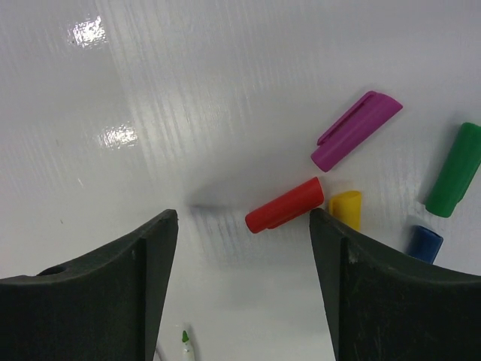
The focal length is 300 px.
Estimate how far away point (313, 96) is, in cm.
13.1
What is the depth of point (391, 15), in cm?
11.7
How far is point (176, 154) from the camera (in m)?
0.150
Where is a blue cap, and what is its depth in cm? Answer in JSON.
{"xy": [426, 242], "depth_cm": 13.8}
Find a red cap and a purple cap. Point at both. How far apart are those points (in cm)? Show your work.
Red cap: at (306, 197), depth ≈ 14.0 cm
Purple cap: at (374, 108), depth ≈ 12.1 cm
Difference in the image plane ≈ 4.5 cm
Depth difference = 14.0 − 12.1 = 1.9 cm
Distance = √(difference in the image plane² + depth difference²) = √(4.5² + 1.9²) = 4.9 cm
